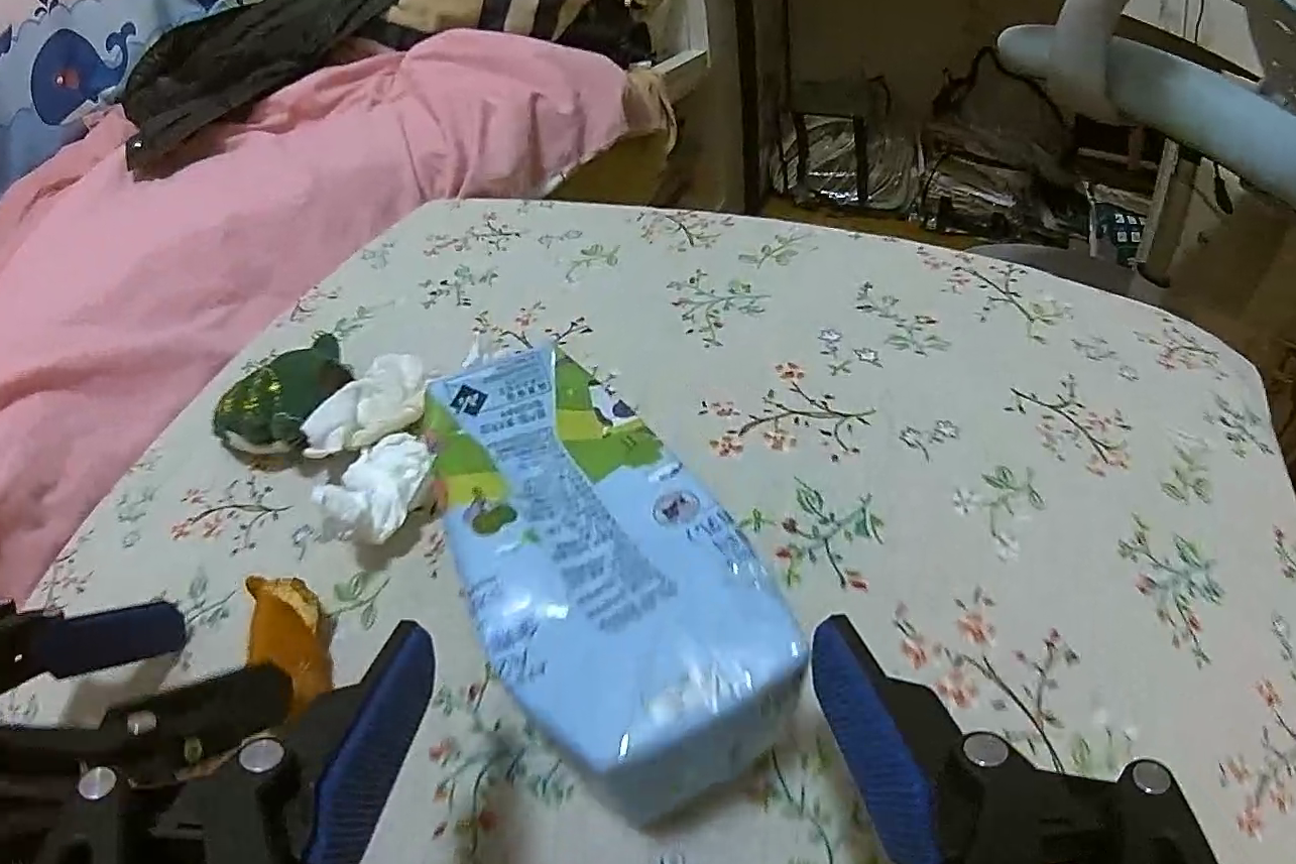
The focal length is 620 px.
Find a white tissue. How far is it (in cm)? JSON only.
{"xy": [383, 484], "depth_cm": 19.3}
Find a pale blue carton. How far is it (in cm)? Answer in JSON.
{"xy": [635, 625], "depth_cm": 11.3}
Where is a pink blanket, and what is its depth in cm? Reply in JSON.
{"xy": [104, 297], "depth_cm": 26.3}
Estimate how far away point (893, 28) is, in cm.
109.0
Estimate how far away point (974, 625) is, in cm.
14.7
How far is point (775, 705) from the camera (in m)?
0.108
